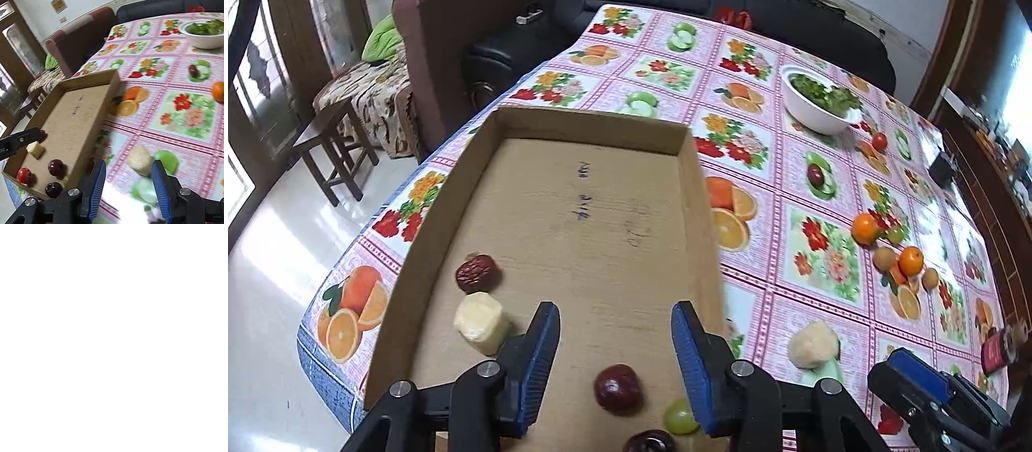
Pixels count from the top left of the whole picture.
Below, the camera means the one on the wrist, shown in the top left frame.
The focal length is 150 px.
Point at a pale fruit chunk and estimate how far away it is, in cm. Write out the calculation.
Pixel: (140, 158)
Opposite edges: (133, 169), (150, 153)
Span in pixels = √((150 - 133)² + (169 - 153)²) = 23 px
True span ≈ 2.7 cm
Depth = focal length · true span / span in pixels = 150 · 2.7 / 23 = 17.6 cm
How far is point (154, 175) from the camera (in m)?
0.104
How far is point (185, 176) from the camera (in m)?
0.167
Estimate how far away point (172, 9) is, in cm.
107.5
